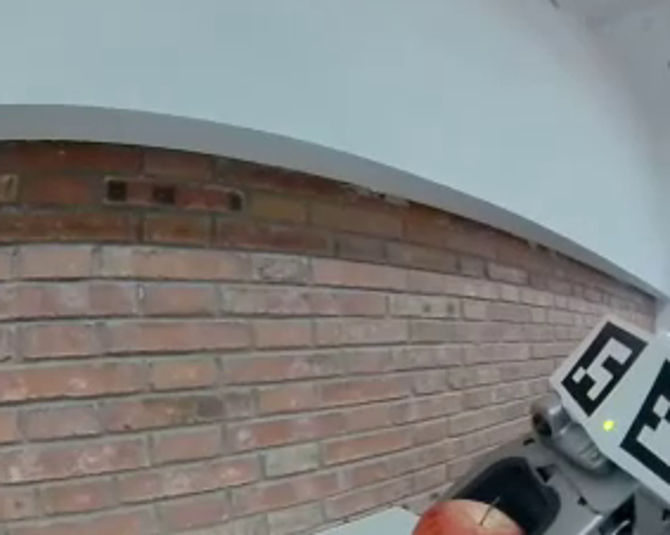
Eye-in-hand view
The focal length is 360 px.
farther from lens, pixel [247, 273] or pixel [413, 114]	pixel [413, 114]
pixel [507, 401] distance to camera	964 mm
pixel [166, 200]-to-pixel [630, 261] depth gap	923 mm
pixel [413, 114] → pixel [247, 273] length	454 mm
